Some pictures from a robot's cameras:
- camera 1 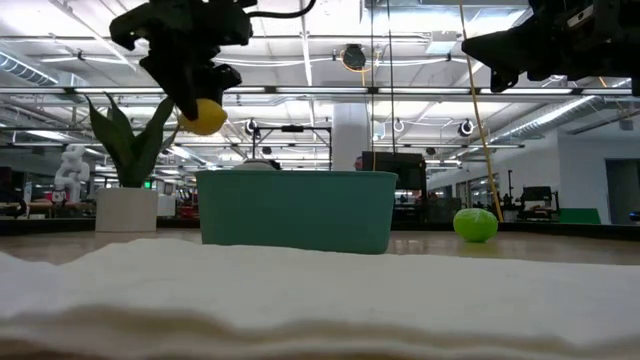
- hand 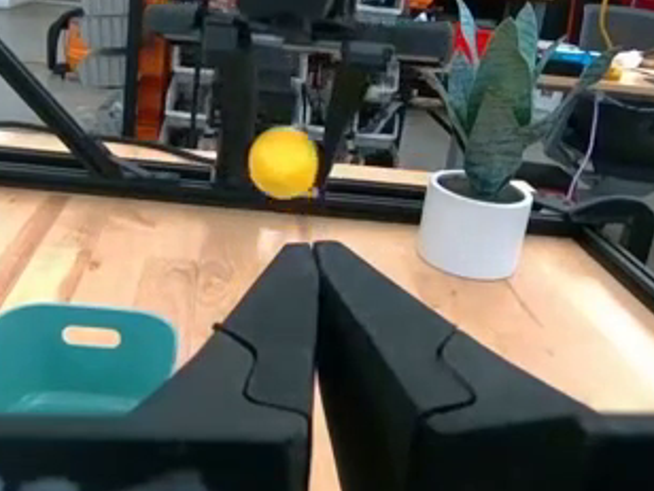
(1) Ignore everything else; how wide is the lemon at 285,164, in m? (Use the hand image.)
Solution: roughly 0.041 meters
